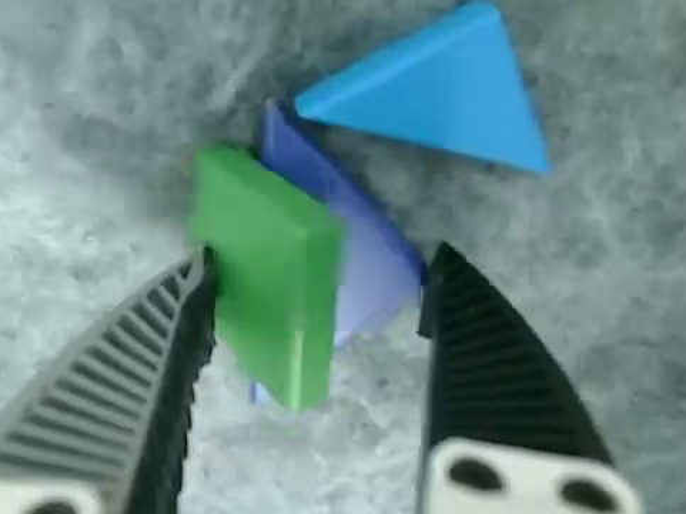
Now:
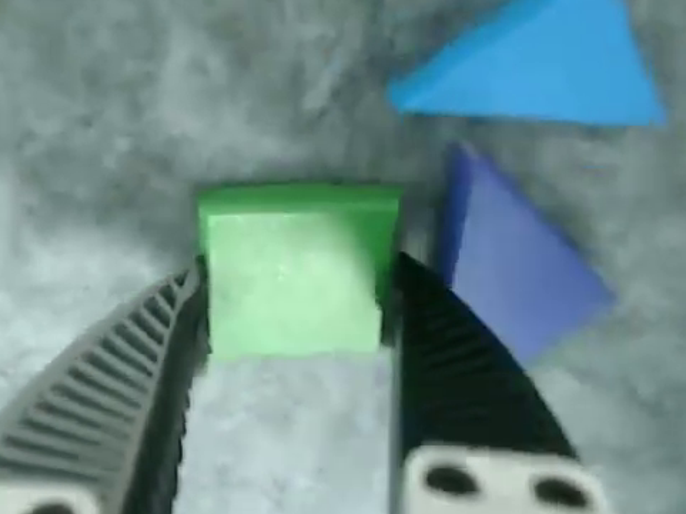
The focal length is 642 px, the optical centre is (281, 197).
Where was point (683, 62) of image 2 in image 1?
[575, 117]
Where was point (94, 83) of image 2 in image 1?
[15, 51]
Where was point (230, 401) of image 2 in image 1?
hidden
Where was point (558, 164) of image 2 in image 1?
[452, 197]
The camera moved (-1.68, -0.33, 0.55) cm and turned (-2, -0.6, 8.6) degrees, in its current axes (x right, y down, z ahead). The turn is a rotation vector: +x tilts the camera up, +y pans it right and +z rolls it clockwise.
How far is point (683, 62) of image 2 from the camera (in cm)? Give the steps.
Same point in image 1: (575, 117)
Lens distortion: small
With the camera's turn undone = (575, 117) rotated by (2, 0.6, -8.6) degrees = (568, 50)
Disparity in x = 568 - 683 = -115 px
Pixels from centre = 568 - 281 = 287 px
Depth = (focal length × move right - pixels from centre × move ahead) / disparity = (642 × (-1.68) - 287 × 0.55) / (-115) = (-1078.56 - 157.85) / (-115) = -1236.41 / (-115) = 10.8 cm
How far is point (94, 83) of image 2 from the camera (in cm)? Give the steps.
Same point in image 1: (15, 51)
Lens distortion: small
With the camera's turn undone = (15, 51) rotated by (2, 0.6, -8.6) degrees = (0, 69)
Disparity in x = 0 - 94 = -94 px
Pixels from centre = 0 - 281 = -281 px
Depth = (focal length × move right - pixels from centre × move ahead) / disparity = (642 × (-1.68) - (-281) × 0.55) / (-94) = (-1078.56 - (-154.55)) / (-94) = -924.01 / (-94) = 9.8 cm
